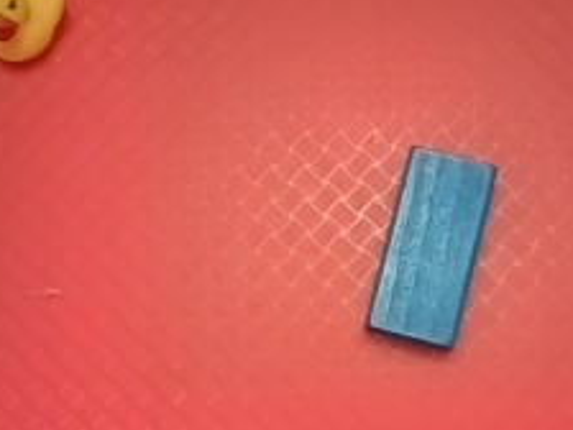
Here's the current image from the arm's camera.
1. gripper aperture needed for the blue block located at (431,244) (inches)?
1.2 inches
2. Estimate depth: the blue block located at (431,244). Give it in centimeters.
27.8 centimeters
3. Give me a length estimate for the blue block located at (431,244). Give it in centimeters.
6.2 centimeters
